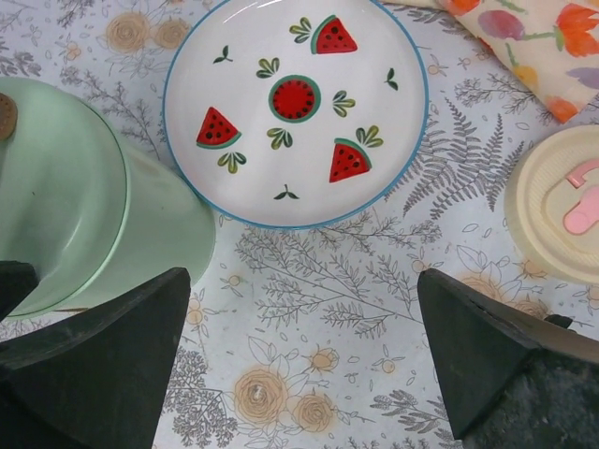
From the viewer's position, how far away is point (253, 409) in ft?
0.98

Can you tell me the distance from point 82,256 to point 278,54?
0.768 ft

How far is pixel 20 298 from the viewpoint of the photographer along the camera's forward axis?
153 mm

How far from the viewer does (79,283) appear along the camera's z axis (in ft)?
0.58

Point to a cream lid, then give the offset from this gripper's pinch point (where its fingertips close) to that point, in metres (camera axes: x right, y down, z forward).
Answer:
[597,200], offset (0.209, -0.037, 0.131)

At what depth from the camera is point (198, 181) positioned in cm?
31.6

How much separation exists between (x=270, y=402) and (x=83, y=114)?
0.23 m

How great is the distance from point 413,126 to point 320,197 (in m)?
0.09

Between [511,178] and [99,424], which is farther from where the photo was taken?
[511,178]

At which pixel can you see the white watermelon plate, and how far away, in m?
(293, 103), 0.325 m

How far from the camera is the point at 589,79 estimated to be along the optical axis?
0.912 ft

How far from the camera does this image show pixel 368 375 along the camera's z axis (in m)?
0.29

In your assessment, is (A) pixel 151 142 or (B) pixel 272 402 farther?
(A) pixel 151 142

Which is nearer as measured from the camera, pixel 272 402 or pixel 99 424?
pixel 99 424

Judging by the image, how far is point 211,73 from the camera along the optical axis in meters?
0.33

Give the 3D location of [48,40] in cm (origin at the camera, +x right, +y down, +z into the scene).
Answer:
(-22.5, -16.5, 36.4)

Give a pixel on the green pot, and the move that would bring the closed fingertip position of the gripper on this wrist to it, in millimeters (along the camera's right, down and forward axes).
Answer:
(46, 187), offset (-106, -35, 19)

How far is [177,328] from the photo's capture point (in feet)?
0.45

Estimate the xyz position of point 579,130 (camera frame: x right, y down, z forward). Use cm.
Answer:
(20.4, -6.8, 28.9)

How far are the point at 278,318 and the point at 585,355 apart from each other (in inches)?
9.90
